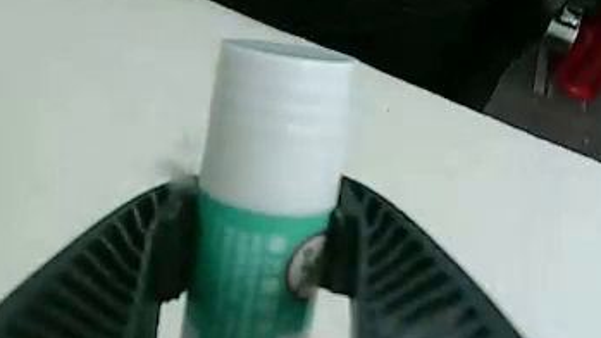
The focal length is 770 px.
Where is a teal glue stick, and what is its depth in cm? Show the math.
Pixel: (278, 123)
Edges: (197, 259), (316, 277)
Apparent size = sqrt((316 - 197)^2 + (277 - 259)^2) = 120 px
Physical size ≈ 2.0 cm
Depth = focal length * physical size / apparent size = 770 * 2.0 / 120 = 12.8 cm
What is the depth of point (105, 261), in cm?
11.0
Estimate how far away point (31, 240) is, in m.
0.394
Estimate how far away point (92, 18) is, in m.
0.480
